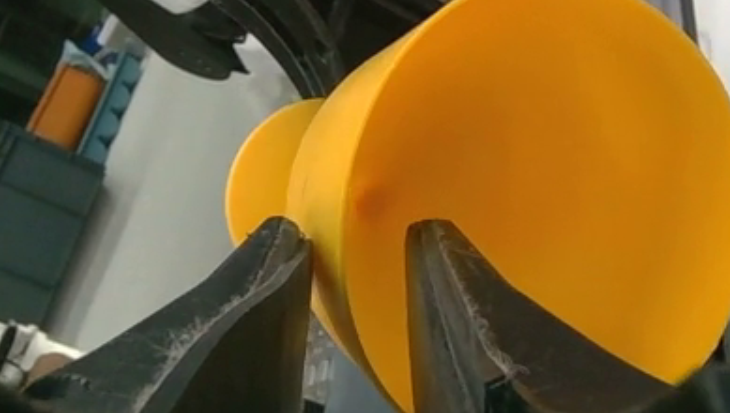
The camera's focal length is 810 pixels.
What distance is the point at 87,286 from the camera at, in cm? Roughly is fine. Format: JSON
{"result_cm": 231}
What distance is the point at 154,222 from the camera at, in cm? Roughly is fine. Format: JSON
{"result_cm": 244}
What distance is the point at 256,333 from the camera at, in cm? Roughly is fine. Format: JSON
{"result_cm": 9}
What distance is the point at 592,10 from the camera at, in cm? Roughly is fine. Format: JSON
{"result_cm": 15}
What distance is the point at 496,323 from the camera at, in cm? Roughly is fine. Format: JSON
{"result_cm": 9}
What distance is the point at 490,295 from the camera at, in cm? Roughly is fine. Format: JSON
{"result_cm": 10}
